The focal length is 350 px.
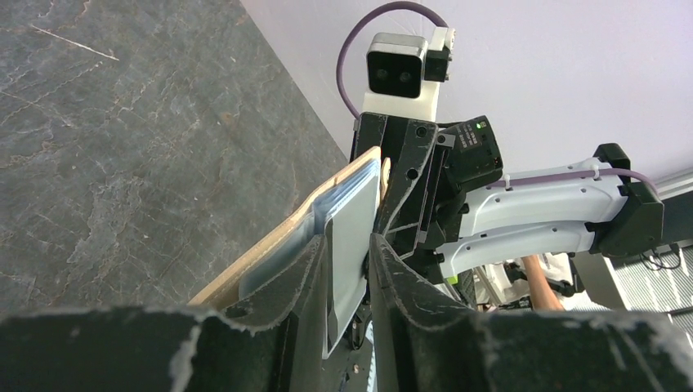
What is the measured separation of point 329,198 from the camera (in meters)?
0.161

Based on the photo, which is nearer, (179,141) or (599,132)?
(179,141)

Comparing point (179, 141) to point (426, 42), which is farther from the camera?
point (179, 141)

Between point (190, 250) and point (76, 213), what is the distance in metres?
0.098

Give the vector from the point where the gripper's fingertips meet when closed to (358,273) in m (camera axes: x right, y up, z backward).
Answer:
(0.005, -0.025, -0.053)

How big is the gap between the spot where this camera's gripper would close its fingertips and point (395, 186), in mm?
101

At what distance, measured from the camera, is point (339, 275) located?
173mm

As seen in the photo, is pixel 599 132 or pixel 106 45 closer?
pixel 106 45

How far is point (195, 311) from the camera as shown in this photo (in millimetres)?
34

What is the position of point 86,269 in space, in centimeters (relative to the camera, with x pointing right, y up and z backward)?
(-19.3, -5.2, -25.4)

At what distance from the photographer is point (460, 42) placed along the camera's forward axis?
0.629 meters

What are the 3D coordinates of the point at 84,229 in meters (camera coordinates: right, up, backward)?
(-0.201, -0.025, -0.263)

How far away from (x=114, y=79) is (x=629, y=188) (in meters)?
0.541

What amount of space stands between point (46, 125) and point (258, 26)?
49.1 cm

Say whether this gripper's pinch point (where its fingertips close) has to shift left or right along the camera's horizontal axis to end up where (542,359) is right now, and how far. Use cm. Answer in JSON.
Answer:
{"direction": "right", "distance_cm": 1.9}

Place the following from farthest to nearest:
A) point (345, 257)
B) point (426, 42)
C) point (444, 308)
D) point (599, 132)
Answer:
point (599, 132) → point (426, 42) → point (345, 257) → point (444, 308)

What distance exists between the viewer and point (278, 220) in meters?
0.468

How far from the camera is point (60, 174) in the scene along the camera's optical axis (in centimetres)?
26.4

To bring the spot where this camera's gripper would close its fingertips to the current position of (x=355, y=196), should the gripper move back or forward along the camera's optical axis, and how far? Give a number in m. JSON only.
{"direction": "forward", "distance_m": 0.023}

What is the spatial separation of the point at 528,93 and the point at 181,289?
25.58 inches

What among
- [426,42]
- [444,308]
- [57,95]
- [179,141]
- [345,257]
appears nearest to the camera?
[444,308]

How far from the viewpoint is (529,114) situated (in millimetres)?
672

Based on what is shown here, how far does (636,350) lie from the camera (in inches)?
1.22

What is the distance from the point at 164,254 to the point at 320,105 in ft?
1.617

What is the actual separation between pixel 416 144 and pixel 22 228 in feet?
0.893

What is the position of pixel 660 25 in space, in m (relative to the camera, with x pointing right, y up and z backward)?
(0.497, 0.276, -0.565)

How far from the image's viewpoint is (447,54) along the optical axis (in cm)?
25.8
